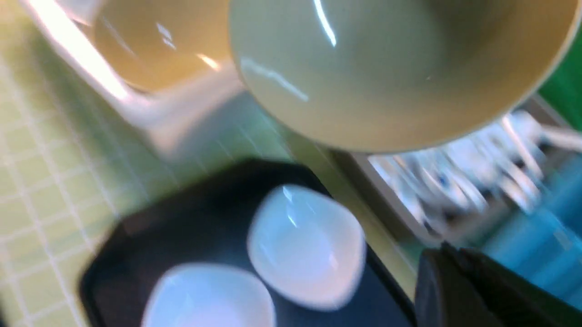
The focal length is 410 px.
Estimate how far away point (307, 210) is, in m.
0.514
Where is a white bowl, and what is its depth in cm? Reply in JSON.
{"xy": [207, 294], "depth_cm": 45.0}
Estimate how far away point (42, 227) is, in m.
0.466
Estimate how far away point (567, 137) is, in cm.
53.4
